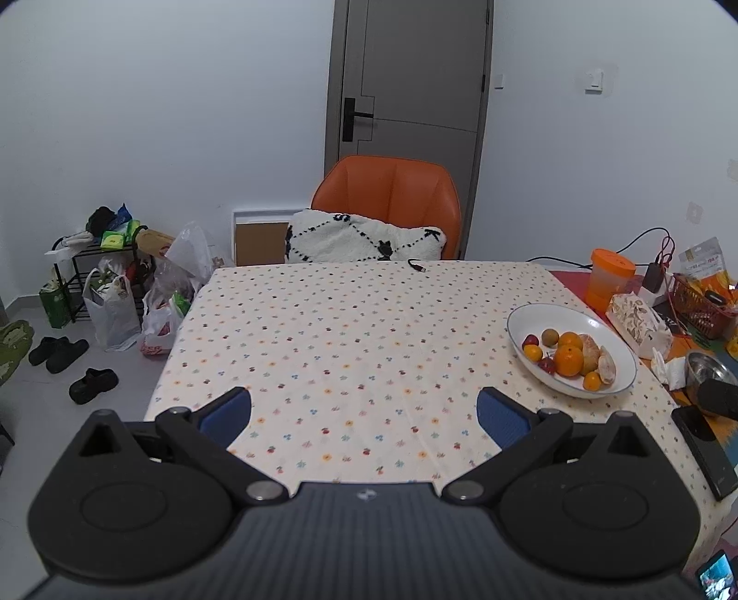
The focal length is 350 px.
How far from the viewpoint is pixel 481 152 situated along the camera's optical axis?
1.74m

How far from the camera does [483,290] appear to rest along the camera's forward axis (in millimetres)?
594

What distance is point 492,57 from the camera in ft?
4.71

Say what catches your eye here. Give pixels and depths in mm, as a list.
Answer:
- table [332,333]: 457 mm

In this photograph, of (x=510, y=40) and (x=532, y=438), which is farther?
(x=510, y=40)

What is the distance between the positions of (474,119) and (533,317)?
5.320ft

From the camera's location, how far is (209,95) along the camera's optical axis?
133.9 cm

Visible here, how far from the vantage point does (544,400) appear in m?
0.36

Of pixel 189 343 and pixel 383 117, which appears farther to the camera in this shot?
pixel 383 117

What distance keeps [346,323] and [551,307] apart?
1.043 ft

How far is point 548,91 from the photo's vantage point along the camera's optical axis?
1.11 m

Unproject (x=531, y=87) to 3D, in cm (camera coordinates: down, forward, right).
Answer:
(-102.6, 121.3, 76.4)

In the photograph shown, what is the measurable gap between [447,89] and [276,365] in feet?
5.81

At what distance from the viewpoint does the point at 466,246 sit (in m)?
2.03

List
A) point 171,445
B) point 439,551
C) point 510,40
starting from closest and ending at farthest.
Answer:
1. point 439,551
2. point 171,445
3. point 510,40

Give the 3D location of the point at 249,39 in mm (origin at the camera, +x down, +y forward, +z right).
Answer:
(-1323, 1234, -576)

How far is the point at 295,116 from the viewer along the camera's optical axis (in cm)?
149.7

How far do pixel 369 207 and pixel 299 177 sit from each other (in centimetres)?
77.3
